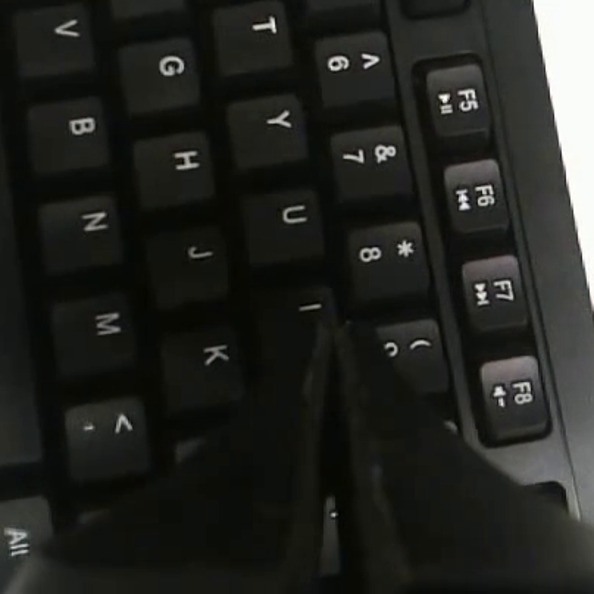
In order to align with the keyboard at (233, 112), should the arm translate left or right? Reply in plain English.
Relative to my fingers, the keyboard at (233, 112) is on my left.

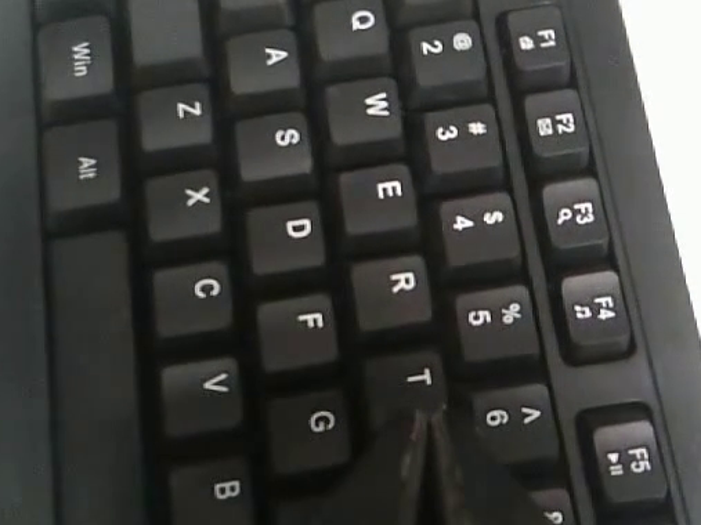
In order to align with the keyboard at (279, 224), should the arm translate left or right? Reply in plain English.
Relative to my fingers, the keyboard at (279, 224) is on my left.

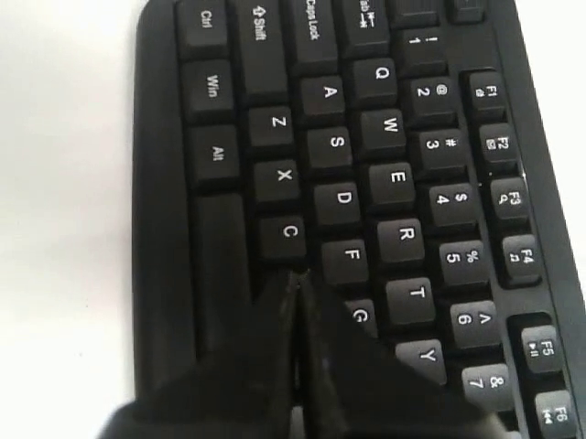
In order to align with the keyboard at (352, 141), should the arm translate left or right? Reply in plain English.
Relative to my fingers, the keyboard at (352, 141) is on my right.

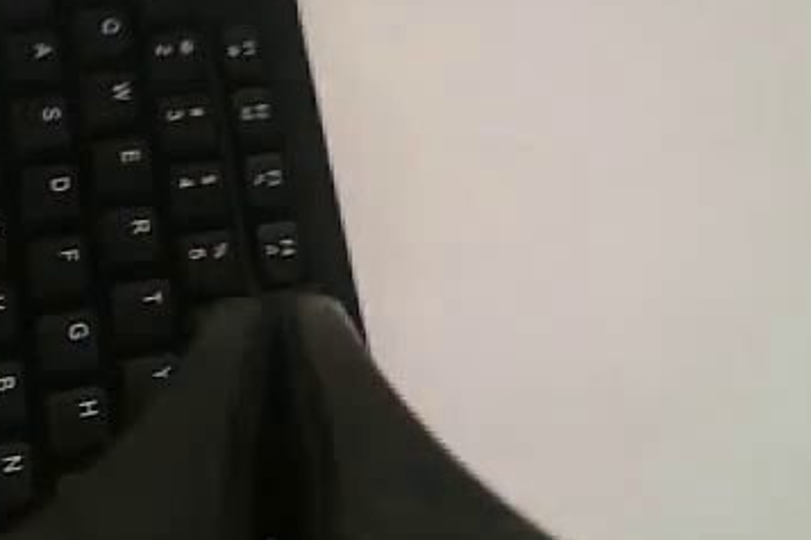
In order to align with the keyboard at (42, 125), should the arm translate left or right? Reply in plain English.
Relative to my fingers, the keyboard at (42, 125) is on my left.

